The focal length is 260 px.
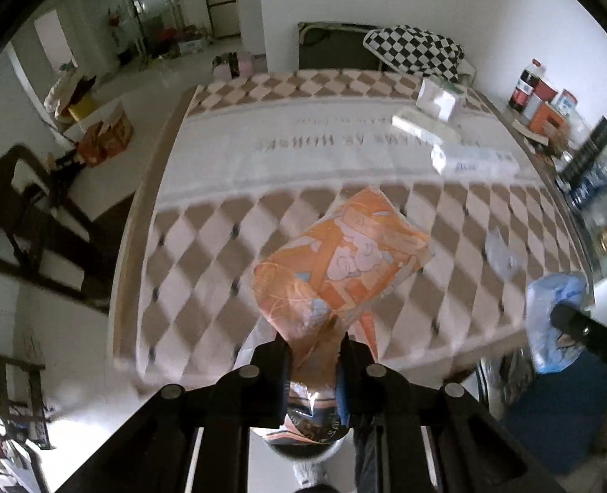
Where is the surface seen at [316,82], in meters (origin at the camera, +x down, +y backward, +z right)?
(-0.388, -0.516, 0.027)

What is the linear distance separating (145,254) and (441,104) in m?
0.61

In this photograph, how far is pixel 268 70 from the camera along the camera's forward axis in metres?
1.13

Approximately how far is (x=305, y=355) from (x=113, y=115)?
2182 mm

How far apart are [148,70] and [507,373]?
164.23 inches

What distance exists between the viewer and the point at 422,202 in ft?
1.14

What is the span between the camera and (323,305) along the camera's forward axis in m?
0.09

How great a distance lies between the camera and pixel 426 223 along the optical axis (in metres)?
0.33

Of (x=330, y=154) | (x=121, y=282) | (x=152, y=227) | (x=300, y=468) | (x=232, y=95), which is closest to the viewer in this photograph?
(x=121, y=282)

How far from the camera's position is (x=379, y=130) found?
425 millimetres

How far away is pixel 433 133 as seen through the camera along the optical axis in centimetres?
41.4

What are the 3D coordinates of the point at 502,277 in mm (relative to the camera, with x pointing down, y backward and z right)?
(43, -290, 292)

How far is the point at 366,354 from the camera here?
92 mm

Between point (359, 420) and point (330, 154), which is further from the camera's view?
point (330, 154)

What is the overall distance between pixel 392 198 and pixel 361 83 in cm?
36.2

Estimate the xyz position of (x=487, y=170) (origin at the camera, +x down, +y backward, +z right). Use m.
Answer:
(-0.145, -0.373, 0.341)

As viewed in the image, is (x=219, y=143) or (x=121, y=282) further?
(x=219, y=143)

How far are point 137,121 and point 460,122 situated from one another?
2.37 meters

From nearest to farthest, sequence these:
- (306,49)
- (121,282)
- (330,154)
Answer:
(121,282)
(330,154)
(306,49)

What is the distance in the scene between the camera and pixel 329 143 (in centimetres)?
40.7

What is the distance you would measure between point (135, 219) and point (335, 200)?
318mm

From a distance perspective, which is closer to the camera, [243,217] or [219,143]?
[243,217]

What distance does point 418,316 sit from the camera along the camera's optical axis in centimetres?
27.5
